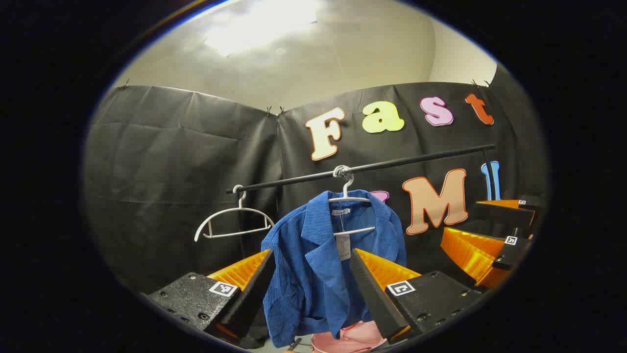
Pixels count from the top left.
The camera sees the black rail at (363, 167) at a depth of 38 cm.
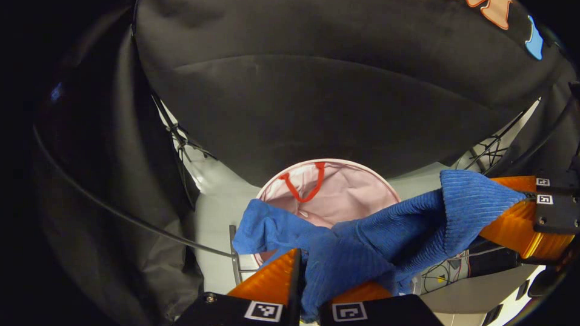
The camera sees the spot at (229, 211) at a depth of 71 cm.
